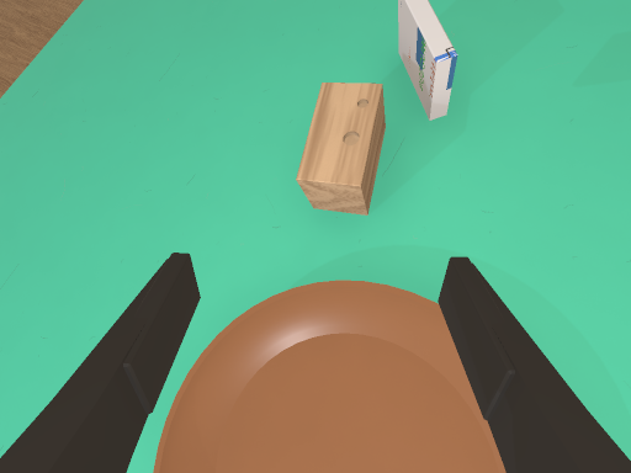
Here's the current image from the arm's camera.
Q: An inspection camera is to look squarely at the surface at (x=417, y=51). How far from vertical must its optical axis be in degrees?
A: Approx. 90°.
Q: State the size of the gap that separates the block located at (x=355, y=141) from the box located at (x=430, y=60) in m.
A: Approx. 0.03 m.
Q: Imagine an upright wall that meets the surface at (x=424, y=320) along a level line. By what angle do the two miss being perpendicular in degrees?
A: Approx. 36°.
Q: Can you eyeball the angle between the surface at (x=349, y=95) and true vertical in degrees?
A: Approx. 90°.
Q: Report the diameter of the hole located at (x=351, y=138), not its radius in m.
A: Approx. 0.01 m.
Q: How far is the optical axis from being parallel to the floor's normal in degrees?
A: Approx. 23°.
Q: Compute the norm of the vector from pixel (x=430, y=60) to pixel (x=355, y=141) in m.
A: Approx. 0.06 m.
